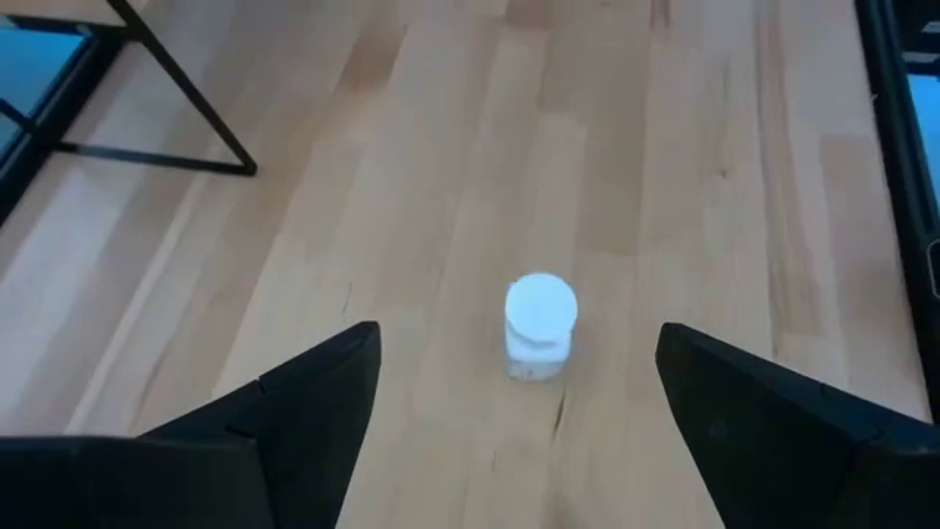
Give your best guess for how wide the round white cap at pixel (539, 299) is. 4cm
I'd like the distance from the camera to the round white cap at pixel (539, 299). 26cm
